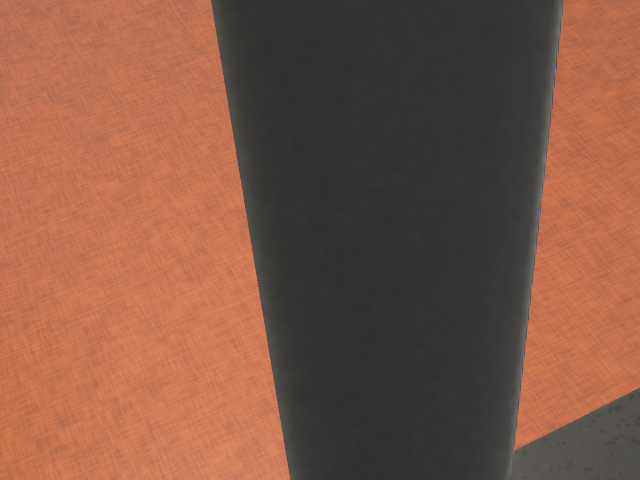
**The point at column 522, row 268 is how far from the camera?**
24.9 centimeters.

**What's the distance to the point at column 439, row 279 from the camera position?**
23.0 centimeters.

**If I drew a straight line from the point at column 351, row 140 to the point at column 219, row 180, how long would it be?**
167.1 centimeters.

